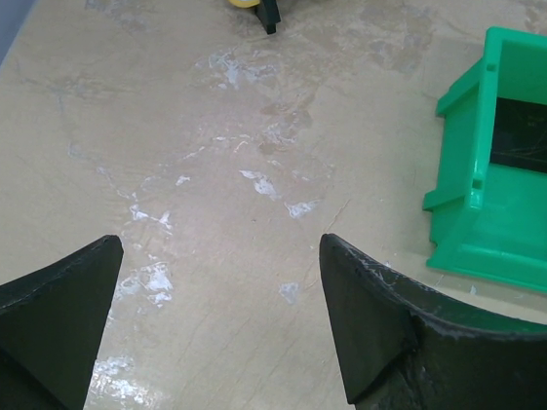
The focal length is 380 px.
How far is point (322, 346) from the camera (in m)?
0.30
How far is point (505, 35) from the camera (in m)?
0.28
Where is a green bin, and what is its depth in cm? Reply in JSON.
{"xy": [474, 198], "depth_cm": 25.0}
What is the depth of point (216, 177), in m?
0.34
